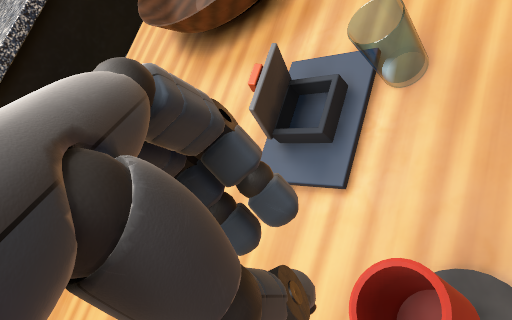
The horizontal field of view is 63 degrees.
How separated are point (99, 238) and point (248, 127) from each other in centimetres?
53.4

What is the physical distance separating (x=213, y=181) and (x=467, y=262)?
0.285 meters

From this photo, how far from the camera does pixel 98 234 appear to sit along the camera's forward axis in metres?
0.068

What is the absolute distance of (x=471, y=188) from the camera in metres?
0.374

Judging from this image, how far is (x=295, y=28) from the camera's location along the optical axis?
632 millimetres

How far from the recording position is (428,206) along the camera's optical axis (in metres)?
0.391

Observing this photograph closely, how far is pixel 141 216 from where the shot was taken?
71mm

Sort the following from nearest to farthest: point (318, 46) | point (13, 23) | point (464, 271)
1. point (464, 271)
2. point (318, 46)
3. point (13, 23)

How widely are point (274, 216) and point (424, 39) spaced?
404 millimetres

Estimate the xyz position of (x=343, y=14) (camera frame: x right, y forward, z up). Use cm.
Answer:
(12.0, 57.9, 20.0)

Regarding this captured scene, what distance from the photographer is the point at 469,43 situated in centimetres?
43.9

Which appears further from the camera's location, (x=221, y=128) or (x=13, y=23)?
(x=13, y=23)

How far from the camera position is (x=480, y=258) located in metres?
0.346

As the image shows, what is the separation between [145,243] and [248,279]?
0.033 metres

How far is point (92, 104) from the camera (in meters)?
0.084

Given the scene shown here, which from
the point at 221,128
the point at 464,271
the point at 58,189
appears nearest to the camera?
the point at 58,189

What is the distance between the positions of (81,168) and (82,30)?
1.592m

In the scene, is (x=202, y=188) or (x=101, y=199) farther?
(x=202, y=188)

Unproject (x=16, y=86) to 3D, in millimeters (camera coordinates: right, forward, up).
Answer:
(-755, 1328, 232)

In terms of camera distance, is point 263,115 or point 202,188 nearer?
point 202,188

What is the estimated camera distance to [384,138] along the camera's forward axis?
45.2cm

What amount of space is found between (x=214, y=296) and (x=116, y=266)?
0.022 metres

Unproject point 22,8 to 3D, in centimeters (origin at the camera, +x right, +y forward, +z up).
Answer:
(-72.6, 131.0, 47.1)
